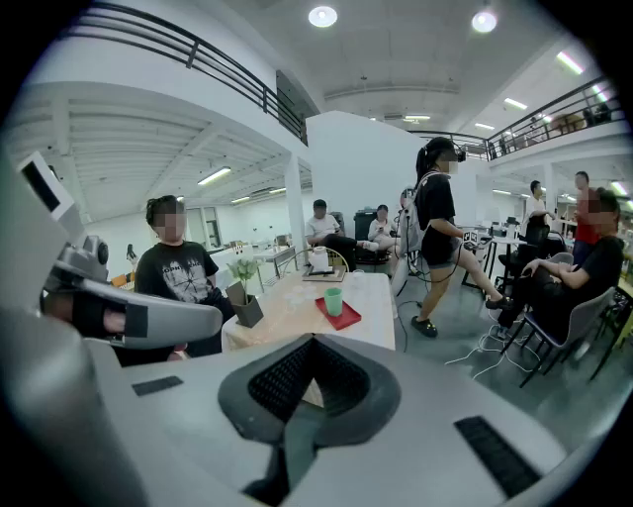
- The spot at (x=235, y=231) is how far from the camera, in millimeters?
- 5207 mm
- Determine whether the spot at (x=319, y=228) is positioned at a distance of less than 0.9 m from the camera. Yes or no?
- no
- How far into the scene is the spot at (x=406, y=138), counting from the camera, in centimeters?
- 252.4 cm
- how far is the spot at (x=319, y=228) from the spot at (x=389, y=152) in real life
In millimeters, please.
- 2519 mm
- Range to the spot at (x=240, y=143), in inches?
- 81.2 in
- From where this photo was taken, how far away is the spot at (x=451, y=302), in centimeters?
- 134.4 cm
